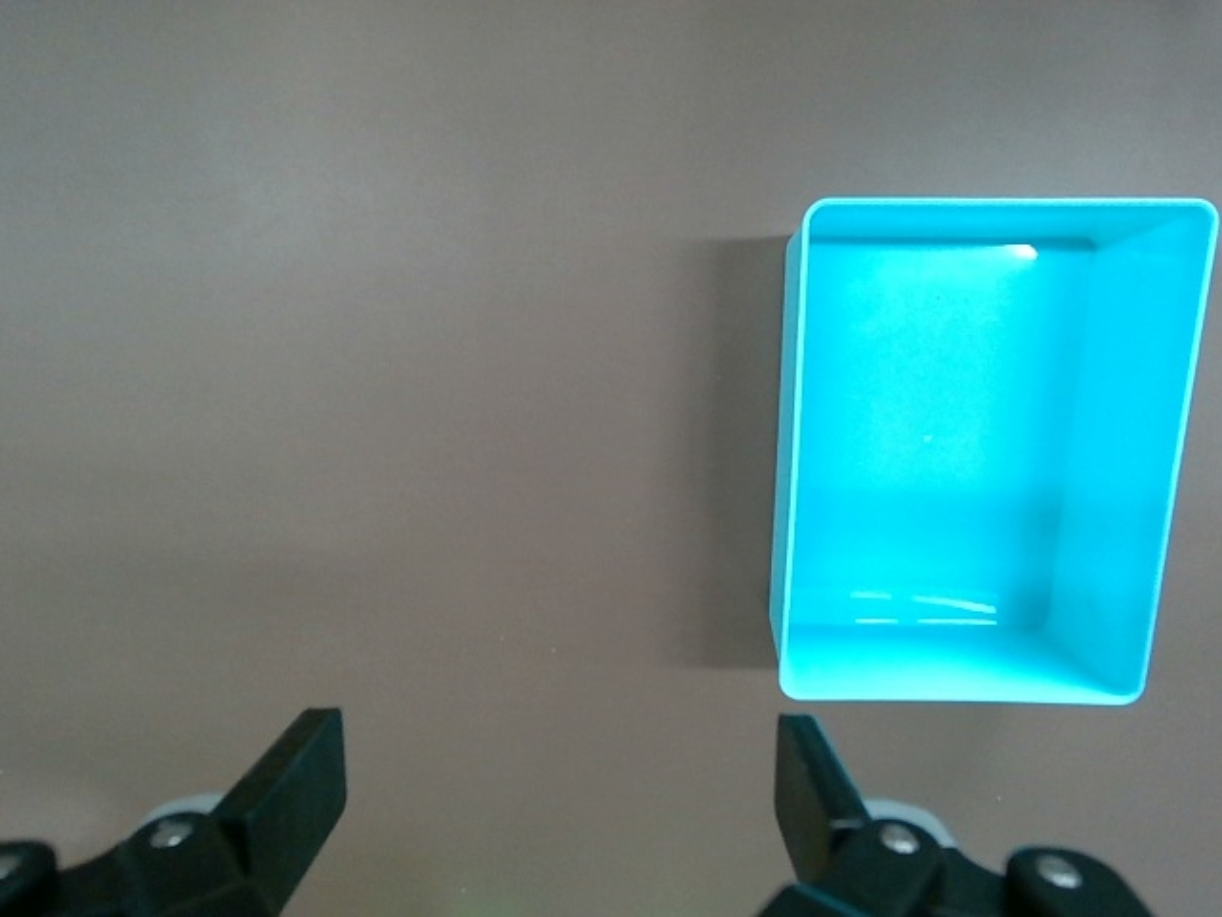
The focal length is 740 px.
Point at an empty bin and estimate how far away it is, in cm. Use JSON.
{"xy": [1117, 631], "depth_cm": 49.7}
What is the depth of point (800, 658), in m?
0.54
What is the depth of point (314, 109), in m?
0.53
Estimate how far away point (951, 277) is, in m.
0.53
